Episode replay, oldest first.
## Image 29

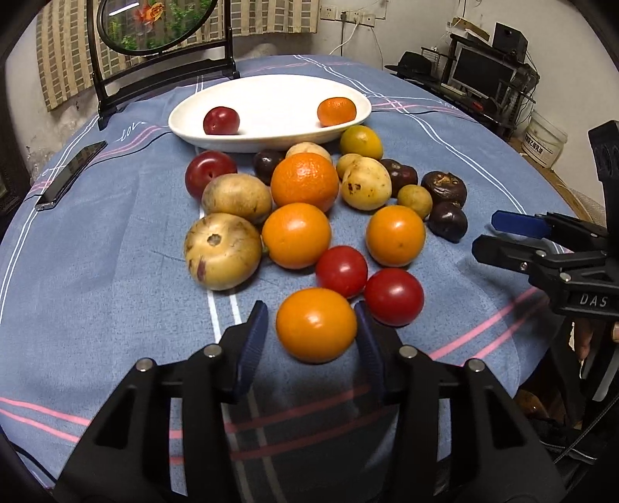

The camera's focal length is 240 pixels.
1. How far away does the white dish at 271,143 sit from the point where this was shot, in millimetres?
190 millimeters
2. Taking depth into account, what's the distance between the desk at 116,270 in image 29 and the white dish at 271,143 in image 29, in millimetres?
163 millimeters
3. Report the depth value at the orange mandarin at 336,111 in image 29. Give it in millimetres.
227 millimeters
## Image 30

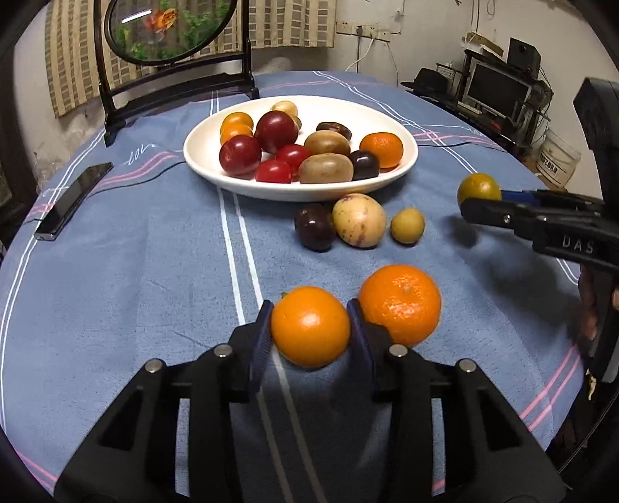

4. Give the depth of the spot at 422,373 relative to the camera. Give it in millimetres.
63 millimeters
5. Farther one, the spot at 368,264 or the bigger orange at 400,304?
the spot at 368,264
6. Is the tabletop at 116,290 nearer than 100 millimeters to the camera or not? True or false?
false
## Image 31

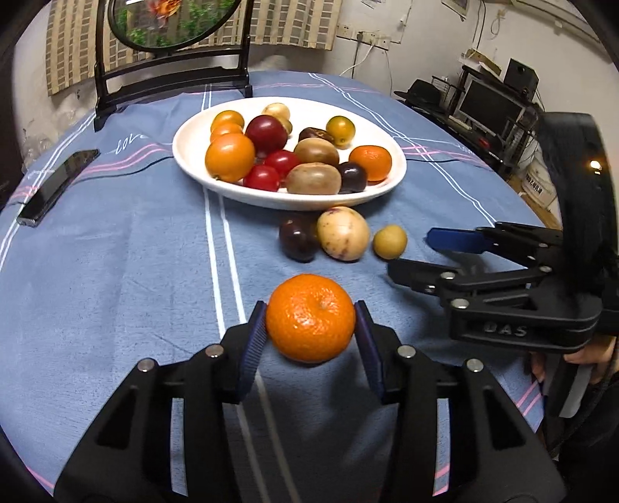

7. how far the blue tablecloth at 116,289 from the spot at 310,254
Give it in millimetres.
141 millimeters
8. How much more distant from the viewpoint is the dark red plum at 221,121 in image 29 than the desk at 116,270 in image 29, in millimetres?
73 millimeters
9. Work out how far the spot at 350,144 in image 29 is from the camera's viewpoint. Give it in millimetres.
198 millimeters
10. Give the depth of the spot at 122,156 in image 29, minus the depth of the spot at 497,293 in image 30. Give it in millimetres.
91 millimeters
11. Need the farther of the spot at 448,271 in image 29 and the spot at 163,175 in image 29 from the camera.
the spot at 163,175 in image 29
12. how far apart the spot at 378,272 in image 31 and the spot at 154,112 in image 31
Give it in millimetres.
450 millimeters
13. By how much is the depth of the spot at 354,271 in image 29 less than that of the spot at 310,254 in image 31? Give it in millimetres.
42 millimeters
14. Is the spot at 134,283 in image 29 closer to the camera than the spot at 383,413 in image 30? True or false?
false
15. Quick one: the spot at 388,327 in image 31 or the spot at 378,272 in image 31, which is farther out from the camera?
the spot at 378,272 in image 31
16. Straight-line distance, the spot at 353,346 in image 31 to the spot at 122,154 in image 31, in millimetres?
341 millimeters
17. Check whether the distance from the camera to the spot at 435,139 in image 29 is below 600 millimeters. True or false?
true
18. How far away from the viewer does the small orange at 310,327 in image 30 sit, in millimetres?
98 millimeters
